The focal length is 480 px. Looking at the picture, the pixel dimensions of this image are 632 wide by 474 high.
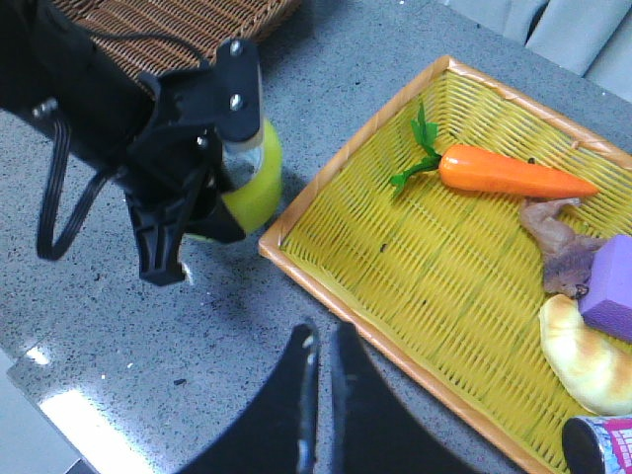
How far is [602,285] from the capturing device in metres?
0.379

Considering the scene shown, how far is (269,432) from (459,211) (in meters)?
0.418

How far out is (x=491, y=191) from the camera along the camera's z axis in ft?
1.490

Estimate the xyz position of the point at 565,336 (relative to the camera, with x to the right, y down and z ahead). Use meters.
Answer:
(0.189, 0.084, 0.376)

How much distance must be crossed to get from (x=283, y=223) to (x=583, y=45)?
0.420 meters

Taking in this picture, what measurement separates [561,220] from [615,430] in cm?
19.9

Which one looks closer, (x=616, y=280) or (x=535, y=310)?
(x=616, y=280)

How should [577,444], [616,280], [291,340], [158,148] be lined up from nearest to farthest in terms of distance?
[291,340] → [158,148] → [577,444] → [616,280]

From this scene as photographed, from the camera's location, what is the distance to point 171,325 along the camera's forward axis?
401 millimetres

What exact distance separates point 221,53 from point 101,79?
0.069 meters

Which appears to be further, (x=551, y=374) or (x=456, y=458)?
(x=551, y=374)

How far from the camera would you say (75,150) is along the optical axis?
262 mm

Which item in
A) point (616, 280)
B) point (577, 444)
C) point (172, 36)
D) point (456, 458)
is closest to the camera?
point (456, 458)

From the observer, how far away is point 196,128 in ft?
0.878

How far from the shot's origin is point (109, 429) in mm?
360

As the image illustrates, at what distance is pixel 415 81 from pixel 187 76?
0.248 m

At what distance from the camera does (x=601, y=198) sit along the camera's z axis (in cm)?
44.6

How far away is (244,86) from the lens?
269mm

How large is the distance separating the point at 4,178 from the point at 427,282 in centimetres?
40.5

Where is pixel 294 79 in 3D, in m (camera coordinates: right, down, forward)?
(-0.028, -0.167, 0.549)

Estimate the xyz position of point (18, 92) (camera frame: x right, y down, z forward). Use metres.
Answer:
(-0.138, -0.061, 0.223)

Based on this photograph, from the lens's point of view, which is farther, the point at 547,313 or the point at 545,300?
the point at 545,300

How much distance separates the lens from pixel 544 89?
1.843ft
